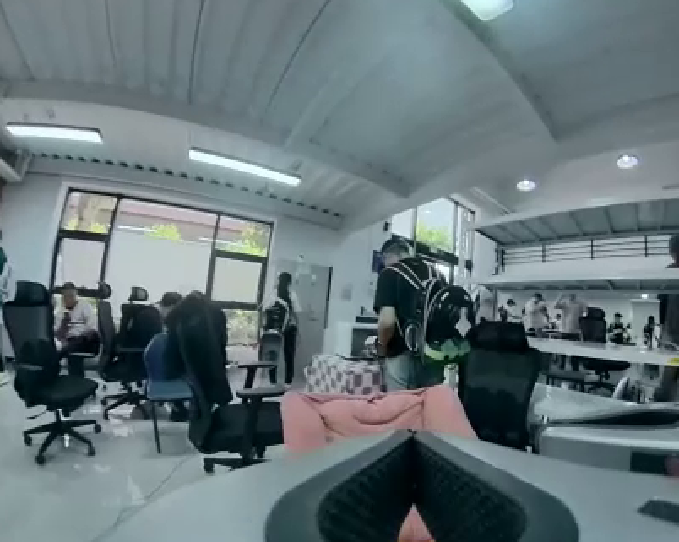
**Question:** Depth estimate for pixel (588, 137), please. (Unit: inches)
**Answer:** roughly 53.0 inches

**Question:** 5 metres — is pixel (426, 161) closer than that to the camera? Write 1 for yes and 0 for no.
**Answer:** 1

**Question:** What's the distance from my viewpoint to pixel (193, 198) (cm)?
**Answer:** roughly 397.1 centimetres

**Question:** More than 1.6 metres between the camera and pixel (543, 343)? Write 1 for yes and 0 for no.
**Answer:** 0

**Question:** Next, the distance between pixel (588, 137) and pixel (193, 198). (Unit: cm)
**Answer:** roughly 492.7 centimetres

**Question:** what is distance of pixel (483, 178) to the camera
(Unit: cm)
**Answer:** roughly 231.2 centimetres

